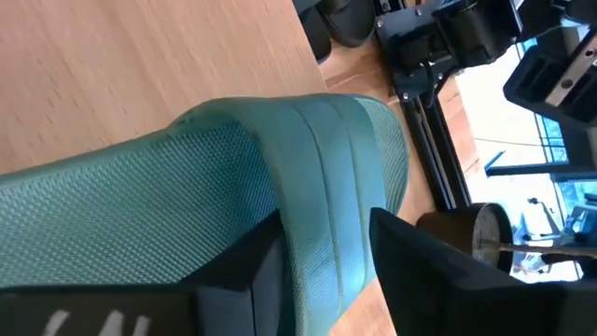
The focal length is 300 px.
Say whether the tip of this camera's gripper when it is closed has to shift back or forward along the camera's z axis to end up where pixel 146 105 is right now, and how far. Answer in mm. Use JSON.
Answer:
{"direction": "forward", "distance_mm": 22}

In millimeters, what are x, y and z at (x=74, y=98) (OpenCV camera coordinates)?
(-90, -28, 117)

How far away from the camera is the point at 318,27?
1.146 ft

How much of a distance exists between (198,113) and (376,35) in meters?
0.391

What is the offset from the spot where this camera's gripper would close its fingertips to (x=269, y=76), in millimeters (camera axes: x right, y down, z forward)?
(-30, -70, 58)

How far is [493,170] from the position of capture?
224.4cm

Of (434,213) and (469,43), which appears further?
(434,213)

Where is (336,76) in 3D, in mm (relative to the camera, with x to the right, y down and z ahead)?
(42, -119, 386)

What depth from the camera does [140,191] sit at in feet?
0.313

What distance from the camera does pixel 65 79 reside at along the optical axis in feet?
0.381

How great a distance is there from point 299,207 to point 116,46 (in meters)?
0.106

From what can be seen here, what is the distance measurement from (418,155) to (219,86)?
39.6 centimetres

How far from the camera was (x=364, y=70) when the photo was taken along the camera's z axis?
1.362ft

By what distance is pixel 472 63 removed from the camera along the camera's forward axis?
1.244 ft

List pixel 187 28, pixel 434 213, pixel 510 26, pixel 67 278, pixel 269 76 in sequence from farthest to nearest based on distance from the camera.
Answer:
pixel 434 213 > pixel 510 26 > pixel 269 76 > pixel 187 28 > pixel 67 278

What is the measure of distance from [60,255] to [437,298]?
0.101 metres

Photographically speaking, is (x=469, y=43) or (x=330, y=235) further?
(x=469, y=43)

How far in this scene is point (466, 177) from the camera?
547 mm

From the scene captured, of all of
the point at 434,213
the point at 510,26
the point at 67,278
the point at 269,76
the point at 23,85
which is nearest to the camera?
the point at 67,278

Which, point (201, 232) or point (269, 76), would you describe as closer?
point (201, 232)

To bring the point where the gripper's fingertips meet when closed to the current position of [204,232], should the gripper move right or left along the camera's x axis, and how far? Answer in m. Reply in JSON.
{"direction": "left", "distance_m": 0.045}

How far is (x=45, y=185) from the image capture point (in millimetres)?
83

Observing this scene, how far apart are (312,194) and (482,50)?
0.373 m

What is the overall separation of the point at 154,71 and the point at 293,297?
113 millimetres

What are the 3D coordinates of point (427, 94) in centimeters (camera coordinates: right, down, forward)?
(18.9, -11.4, 46.0)

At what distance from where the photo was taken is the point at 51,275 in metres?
0.085

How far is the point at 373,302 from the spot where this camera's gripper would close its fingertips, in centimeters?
33.7
